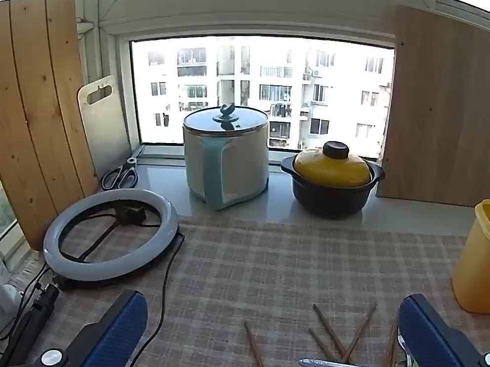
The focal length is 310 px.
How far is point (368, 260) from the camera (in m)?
0.47
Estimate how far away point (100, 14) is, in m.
0.51
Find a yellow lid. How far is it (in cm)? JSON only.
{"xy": [333, 166], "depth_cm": 52.9}
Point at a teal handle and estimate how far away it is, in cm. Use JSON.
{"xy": [212, 146], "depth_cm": 48.8}
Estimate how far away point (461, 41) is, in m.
0.46
